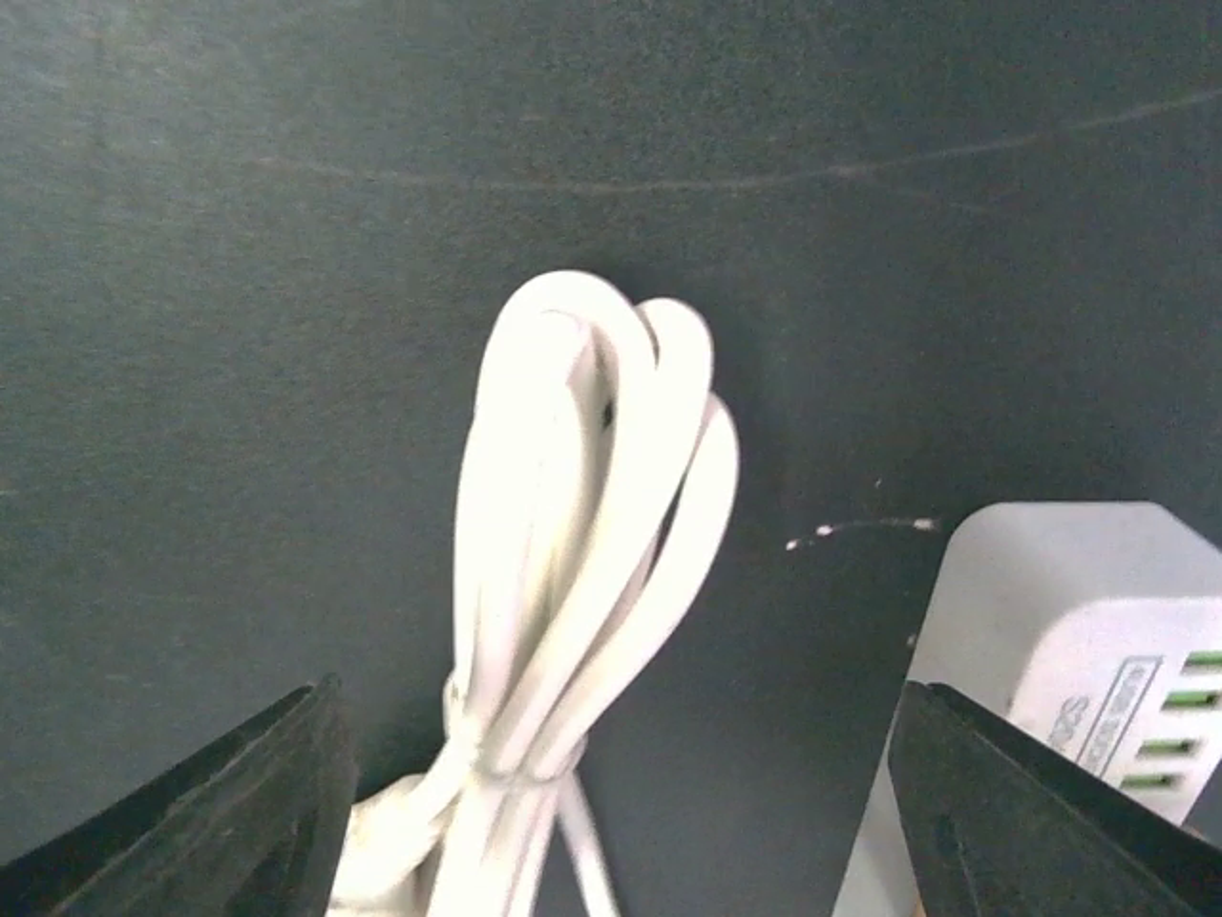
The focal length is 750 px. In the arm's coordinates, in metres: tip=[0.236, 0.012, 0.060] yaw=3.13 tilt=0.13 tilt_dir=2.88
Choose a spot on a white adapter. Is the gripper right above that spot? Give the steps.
White adapter: at (1075, 616)
Where the gripper would land: (603, 592)
Gap right in the picture ~ 0.075 m
Gap up in the picture ~ -0.006 m
Picture right, in the arm's axes = (cos(yaw), sin(yaw)) = (cos(3.13), sin(3.13)) = (-1.000, 0.012)
Picture up, in the arm's axes = (-sin(yaw), cos(yaw)) = (-0.012, -1.000)
Move = gap right * picture right + gap up * picture up = 0.075 * (-1.000, 0.012) + (-0.006) * (-0.012, -1.000) = (-0.075, 0.007) m
Target = tip + move = (0.236, 0.012) + (-0.075, 0.007) = (0.161, 0.019) m
Distance to move = sqrt((-0.075)**2 + 0.007**2) = 0.075 m
Lined up (within 0.02 m)? 0.075 >= 0.02, so no
